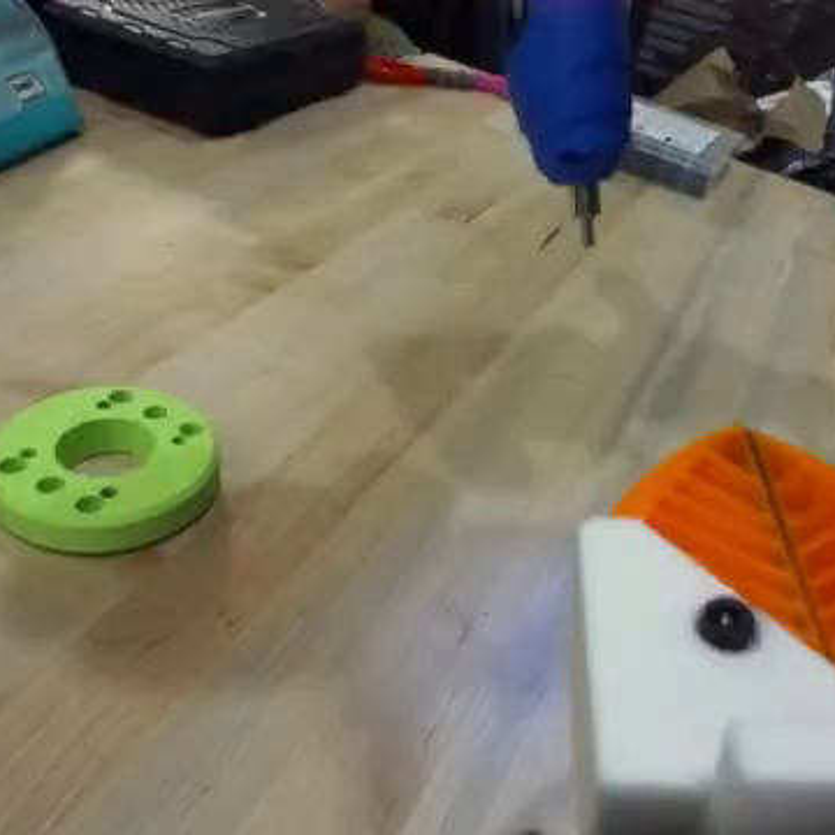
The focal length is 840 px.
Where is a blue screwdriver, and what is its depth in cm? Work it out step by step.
Position in the image: (571, 33)
Opposite edges: (518, 122), (629, 122)
Size in pixels = 629 - 518 = 111 px
Real size ≈ 3.9 cm
Depth = focal length * real size / size in pixels = 840 * 3.9 / 111 = 29.5 cm
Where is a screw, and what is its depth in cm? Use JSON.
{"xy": [724, 618], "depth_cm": 11.2}
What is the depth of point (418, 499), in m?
0.398
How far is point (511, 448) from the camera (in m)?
0.443
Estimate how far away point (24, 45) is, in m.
0.577
